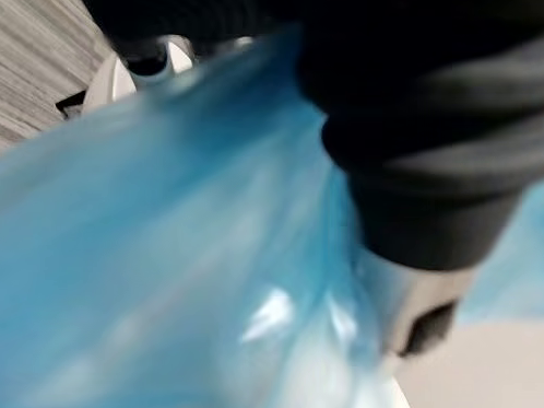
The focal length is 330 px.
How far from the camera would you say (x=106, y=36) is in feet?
0.274

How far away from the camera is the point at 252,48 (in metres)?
0.098

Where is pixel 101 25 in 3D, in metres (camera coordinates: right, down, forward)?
(-0.041, -0.043, 0.079)

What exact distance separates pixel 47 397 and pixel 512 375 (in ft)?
3.087

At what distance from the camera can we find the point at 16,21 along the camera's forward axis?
89.2cm

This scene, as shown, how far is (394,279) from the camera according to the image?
0.072 m

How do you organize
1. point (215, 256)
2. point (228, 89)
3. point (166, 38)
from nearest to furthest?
point (166, 38) < point (228, 89) < point (215, 256)

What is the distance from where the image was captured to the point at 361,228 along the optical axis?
7.2cm

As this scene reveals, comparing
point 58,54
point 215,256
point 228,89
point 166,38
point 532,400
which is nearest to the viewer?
point 166,38

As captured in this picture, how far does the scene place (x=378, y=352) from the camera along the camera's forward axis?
97 millimetres

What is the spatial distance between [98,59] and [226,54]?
4.340 feet

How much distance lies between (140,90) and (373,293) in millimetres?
104

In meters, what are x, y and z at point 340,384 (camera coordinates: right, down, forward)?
(0.033, 0.087, 0.158)

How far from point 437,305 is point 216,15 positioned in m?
0.081

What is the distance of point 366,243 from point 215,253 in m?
0.099

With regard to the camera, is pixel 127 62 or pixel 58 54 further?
pixel 58 54

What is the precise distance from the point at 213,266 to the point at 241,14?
4.63 inches

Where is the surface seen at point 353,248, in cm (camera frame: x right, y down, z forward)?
(2.0, 1.1, 8.4)

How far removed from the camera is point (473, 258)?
6.4 cm

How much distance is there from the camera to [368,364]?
96 mm

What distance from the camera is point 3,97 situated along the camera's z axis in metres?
0.757

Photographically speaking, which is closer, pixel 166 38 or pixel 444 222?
pixel 444 222

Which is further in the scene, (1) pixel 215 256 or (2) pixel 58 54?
(2) pixel 58 54
